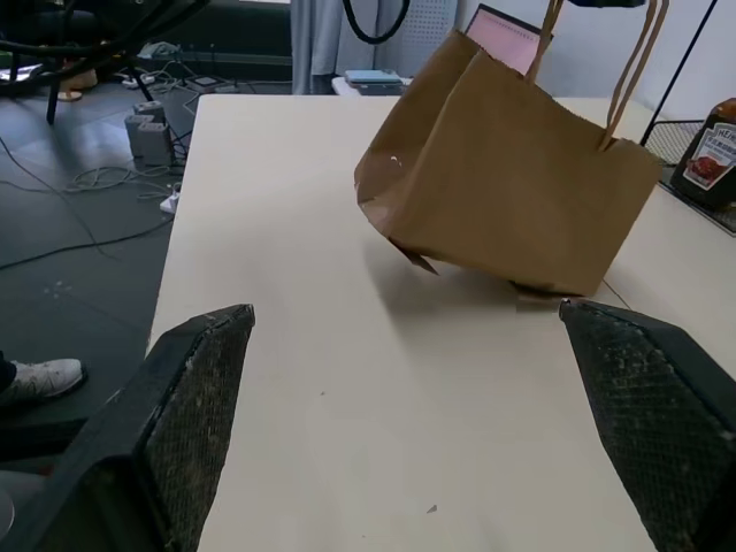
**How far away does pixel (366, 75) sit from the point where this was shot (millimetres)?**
1343 millimetres

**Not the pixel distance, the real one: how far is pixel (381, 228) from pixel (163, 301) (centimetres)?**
17.5 centimetres

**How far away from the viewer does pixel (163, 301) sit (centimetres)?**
34.6 centimetres

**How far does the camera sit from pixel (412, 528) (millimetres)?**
234 millimetres

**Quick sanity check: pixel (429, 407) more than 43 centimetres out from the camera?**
No

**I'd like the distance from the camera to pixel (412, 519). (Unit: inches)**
9.4 inches

